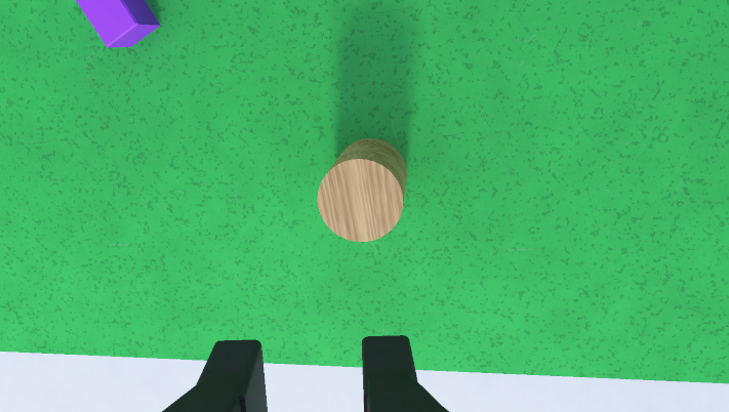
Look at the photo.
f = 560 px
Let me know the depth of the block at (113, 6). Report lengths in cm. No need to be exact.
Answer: 29 cm
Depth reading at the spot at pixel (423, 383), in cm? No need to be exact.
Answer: 36 cm
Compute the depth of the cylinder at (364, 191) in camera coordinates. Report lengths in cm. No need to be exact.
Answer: 27 cm
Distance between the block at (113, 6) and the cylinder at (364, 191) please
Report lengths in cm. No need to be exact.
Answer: 16 cm
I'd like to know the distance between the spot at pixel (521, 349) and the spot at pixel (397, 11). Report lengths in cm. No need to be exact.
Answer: 21 cm
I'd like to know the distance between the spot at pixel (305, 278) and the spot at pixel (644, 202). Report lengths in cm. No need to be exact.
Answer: 20 cm
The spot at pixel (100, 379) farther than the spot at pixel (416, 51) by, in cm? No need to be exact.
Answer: 8 cm
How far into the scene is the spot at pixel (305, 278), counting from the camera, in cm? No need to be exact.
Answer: 35 cm
